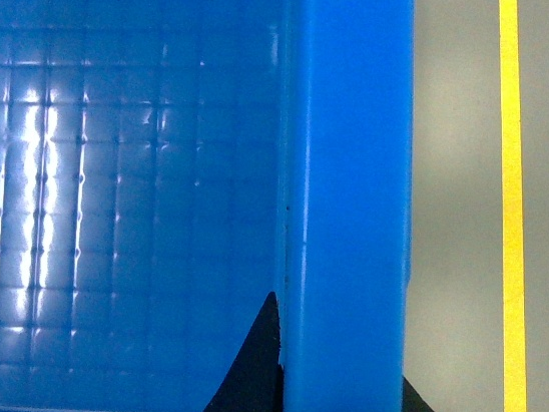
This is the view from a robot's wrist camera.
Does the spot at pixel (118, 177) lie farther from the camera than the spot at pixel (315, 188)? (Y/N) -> Y
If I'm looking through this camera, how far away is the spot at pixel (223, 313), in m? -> ~0.218m
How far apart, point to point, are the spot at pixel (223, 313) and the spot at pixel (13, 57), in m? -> ~0.187m
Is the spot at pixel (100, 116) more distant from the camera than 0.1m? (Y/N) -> Y
